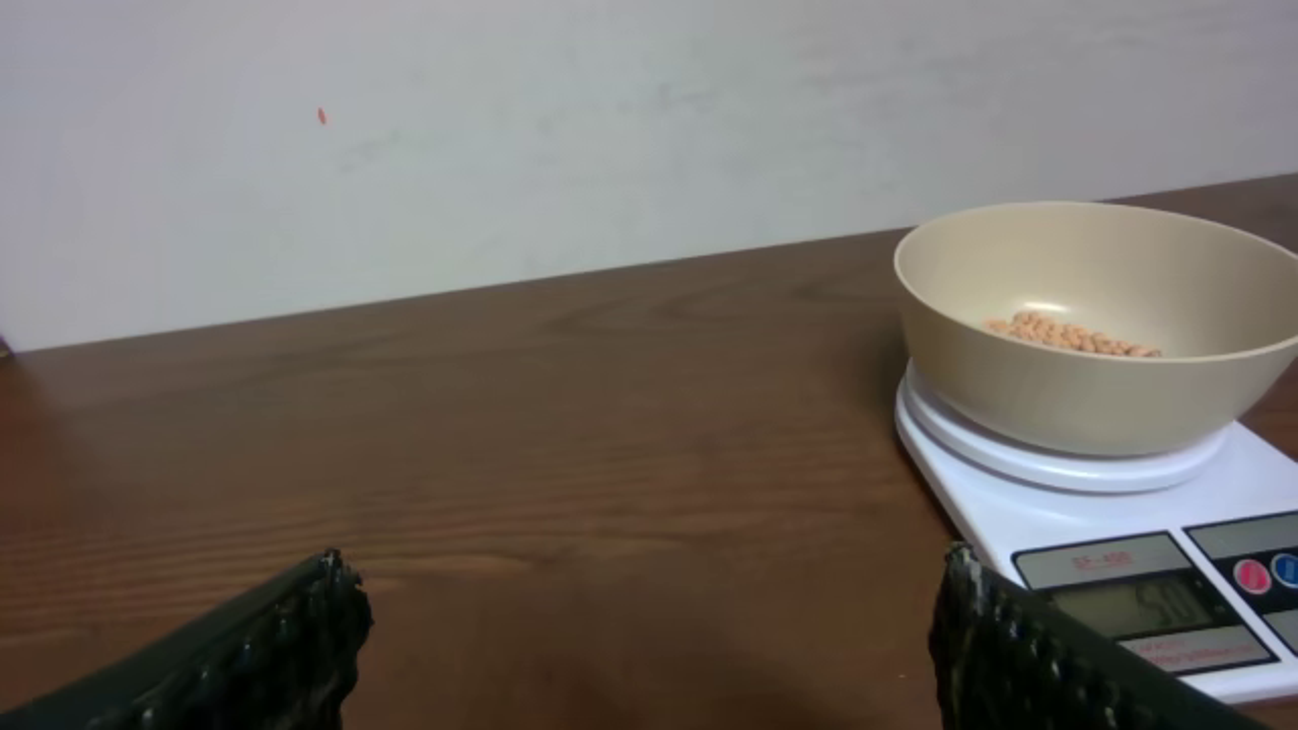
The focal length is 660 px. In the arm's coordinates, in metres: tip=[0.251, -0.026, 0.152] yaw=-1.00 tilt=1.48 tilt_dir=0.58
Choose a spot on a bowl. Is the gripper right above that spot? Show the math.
Bowl: at (1098, 323)
Spot straight below the gripper: below the image
Error right in the image ≈ 0.233 m
Error up in the image ≈ 0.257 m
Image right, in the arm's axes = (cos(yaw), sin(yaw)) = (cos(-1.00), sin(-1.00)) = (0.540, -0.841)
Image up, in the arm's axes = (-sin(yaw), cos(yaw)) = (0.841, 0.540)
Move = error right × image right + error up × image up = 0.233 × (0.540, -0.841) + 0.257 × (0.841, 0.540) = (0.342, -0.057) m
New position = tip + move = (0.251, -0.026) + (0.342, -0.057) = (0.593, -0.083) m
Distance to move = √(0.342² + (-0.057)²) = 0.347 m
Lined up (within 0.02 m)? 0.347 ≥ 0.02, so no
